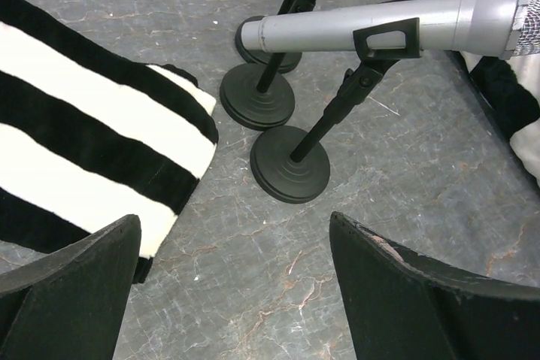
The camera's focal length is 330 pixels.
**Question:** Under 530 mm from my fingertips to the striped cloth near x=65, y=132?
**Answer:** Yes

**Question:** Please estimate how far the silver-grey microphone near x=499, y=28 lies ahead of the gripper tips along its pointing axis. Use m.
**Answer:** 0.119 m

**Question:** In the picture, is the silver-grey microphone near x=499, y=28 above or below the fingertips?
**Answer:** Above

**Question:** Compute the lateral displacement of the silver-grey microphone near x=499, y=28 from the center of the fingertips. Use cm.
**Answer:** Right: 16.6 cm

